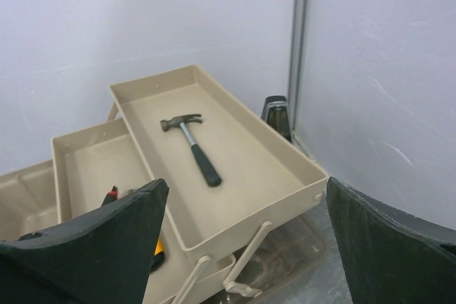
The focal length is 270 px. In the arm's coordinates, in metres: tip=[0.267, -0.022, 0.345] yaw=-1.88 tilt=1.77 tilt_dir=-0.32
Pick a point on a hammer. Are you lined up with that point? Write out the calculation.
Hammer: at (177, 121)
Spot straight below the gripper: (253, 299)
Error right in the picture ≈ -0.116 m
Error up in the picture ≈ 0.264 m
Picture right, in the arm's axes = (cos(yaw), sin(yaw)) = (cos(-1.88), sin(-1.88)) = (-0.304, -0.953)
Picture up, in the arm's axes = (-sin(yaw), cos(yaw)) = (0.953, -0.304)
Move = error right · picture right + error up · picture up = -0.116 · (-0.304, -0.953) + 0.264 · (0.953, -0.304) = (0.287, 0.030) m
Target = tip + move = (0.267, -0.022) + (0.287, 0.030) = (0.554, 0.008) m
Length of the move = √(0.287² + 0.030²) = 0.289 m
Lined up (within 0.02 m)? 0.289 ≥ 0.02, so no
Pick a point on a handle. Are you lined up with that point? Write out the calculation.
Handle: at (213, 178)
Spot straight below the gripper: (253, 299)
Error right in the picture ≈ -0.047 m
Error up in the picture ≈ 0.136 m
Picture right, in the arm's axes = (cos(yaw), sin(yaw)) = (cos(-1.88), sin(-1.88)) = (-0.304, -0.953)
Picture up, in the arm's axes = (-sin(yaw), cos(yaw)) = (0.953, -0.304)
Move = error right · picture right + error up · picture up = -0.047 · (-0.304, -0.953) + 0.136 · (0.953, -0.304) = (0.144, 0.003) m
Target = tip + move = (0.267, -0.022) + (0.144, 0.003) = (0.411, -0.019) m
Length of the move = √(0.144² + 0.003²) = 0.144 m
Lined up (within 0.02 m)? 0.144 ≥ 0.02, so no
